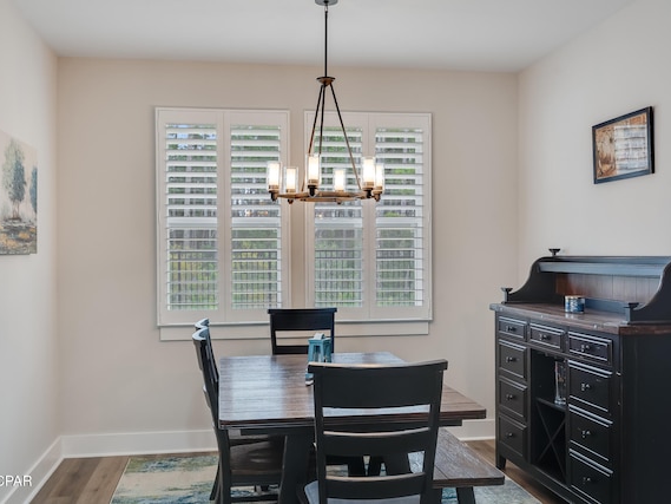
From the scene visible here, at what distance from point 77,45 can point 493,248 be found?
130 inches

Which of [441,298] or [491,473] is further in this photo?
[441,298]

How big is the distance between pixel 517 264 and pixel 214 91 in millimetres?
2647

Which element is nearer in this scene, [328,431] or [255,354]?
[328,431]

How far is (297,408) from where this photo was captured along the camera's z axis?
2498mm

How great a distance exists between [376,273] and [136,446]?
2.13m

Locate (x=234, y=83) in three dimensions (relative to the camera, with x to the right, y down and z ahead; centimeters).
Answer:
(-74, -123, 441)

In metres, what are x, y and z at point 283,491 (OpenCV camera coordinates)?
(-0.22, 1.01, 2.55)

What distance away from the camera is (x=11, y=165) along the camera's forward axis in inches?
125

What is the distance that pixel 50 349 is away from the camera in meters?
4.02

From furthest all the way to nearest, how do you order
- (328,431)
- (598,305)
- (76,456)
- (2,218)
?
(76,456) → (598,305) → (2,218) → (328,431)

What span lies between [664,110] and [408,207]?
1878 mm

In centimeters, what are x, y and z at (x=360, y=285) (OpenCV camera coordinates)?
(18, 25, 452)

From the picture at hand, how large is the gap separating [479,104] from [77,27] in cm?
289

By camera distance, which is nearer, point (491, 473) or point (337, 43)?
point (491, 473)

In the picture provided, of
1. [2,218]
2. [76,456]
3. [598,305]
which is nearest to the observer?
[2,218]

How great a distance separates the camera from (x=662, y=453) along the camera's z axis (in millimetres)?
2792

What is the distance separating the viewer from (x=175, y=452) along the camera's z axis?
432cm

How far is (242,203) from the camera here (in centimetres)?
439

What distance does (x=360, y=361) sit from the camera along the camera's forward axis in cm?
342

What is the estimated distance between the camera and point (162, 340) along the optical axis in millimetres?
4321

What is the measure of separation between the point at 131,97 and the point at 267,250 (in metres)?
1.46

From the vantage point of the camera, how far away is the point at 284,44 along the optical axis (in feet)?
13.2
